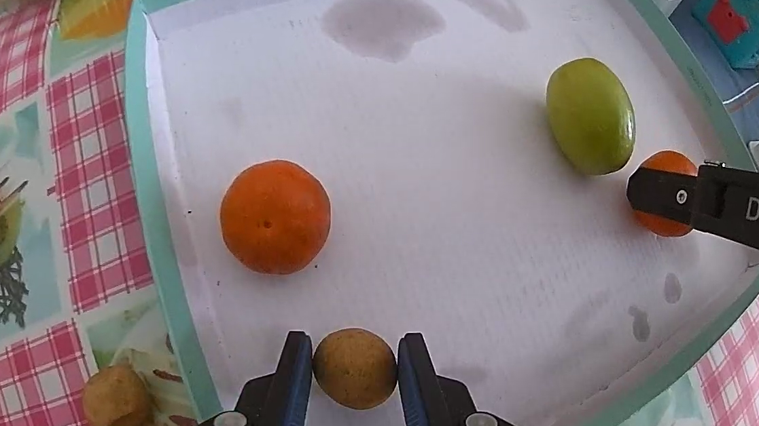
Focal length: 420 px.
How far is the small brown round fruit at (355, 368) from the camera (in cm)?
12.7
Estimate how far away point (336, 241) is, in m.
0.149
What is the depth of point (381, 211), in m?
0.154
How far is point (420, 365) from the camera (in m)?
0.102
